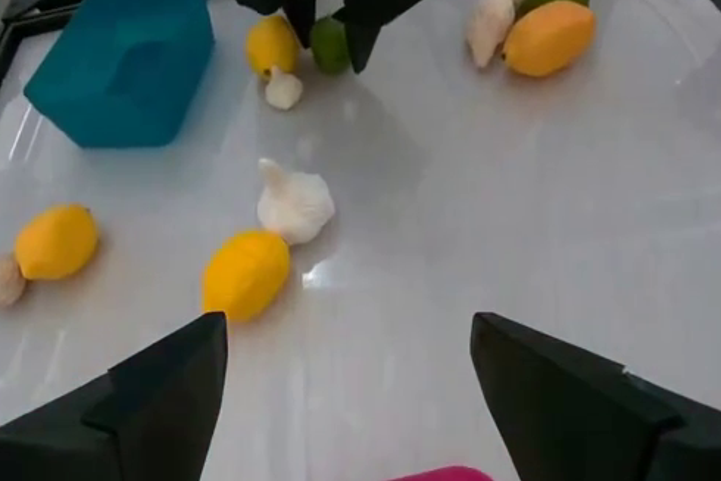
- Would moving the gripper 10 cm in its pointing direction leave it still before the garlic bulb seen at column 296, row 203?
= Yes
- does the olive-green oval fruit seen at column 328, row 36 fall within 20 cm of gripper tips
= No
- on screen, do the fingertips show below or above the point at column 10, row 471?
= Above
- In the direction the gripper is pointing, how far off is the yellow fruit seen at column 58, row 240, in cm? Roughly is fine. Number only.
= 24
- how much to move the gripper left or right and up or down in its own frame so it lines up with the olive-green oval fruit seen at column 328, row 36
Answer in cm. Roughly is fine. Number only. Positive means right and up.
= 1, 10
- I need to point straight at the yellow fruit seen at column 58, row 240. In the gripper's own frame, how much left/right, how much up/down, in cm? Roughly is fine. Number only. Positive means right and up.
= -20, -5
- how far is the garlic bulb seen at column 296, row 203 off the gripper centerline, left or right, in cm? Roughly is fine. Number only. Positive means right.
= -2
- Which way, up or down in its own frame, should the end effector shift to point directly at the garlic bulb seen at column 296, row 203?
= down
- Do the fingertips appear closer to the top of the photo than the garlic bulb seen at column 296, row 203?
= No
